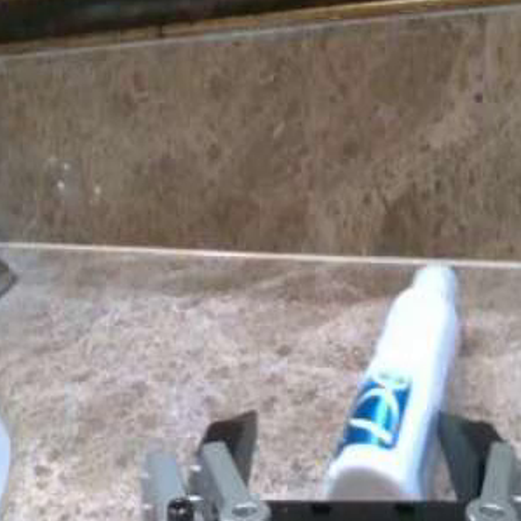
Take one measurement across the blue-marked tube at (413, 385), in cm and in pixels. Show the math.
Real span ≈ 3.6 cm
Opposite edges: (362, 376), (446, 392)
Span in pixels = √((446 - 362)² + (392 - 376)²) = 86 px
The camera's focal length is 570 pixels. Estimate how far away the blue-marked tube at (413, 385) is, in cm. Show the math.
Distance from the camera = focal length × real span / span in pixels = 570 × 3.6 / 86 = 23.9 cm
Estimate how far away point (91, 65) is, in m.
0.422
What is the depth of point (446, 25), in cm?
33.9
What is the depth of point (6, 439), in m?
0.305
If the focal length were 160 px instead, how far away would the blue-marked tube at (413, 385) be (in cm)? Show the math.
Distance from the camera = focal length × real span / span in pixels = 160 × 3.6 / 86 = 6.7 cm
